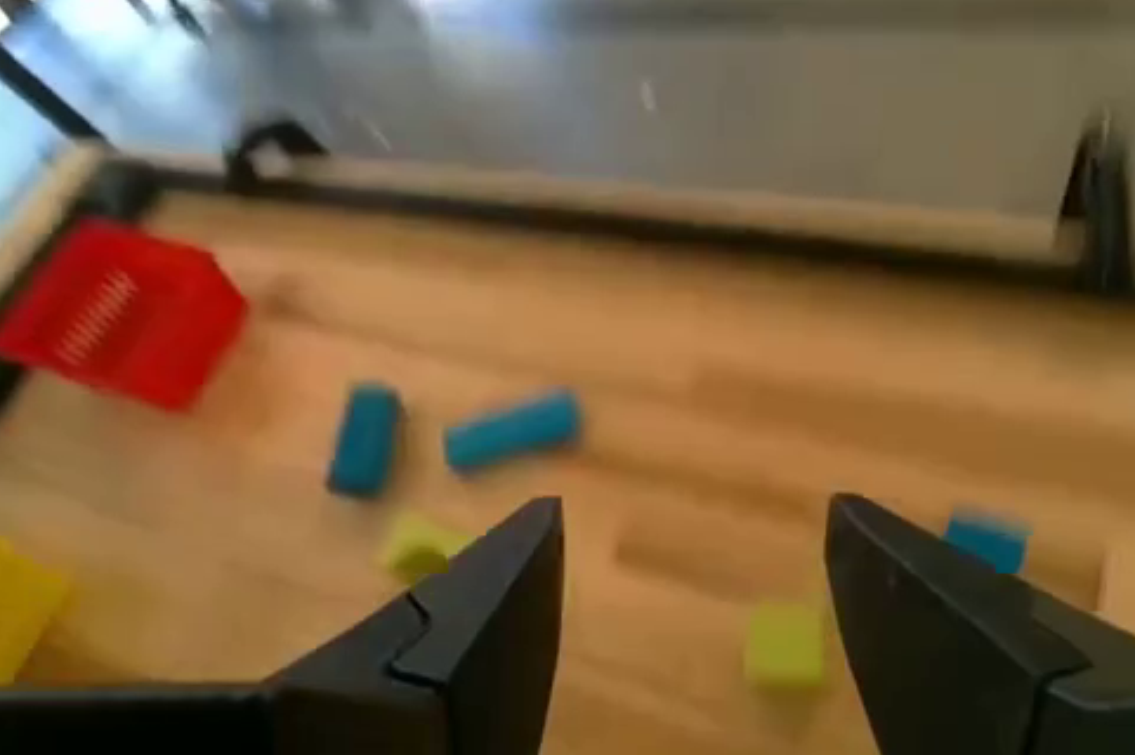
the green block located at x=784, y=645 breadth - 3.2 centimetres
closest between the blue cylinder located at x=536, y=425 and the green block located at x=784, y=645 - The green block
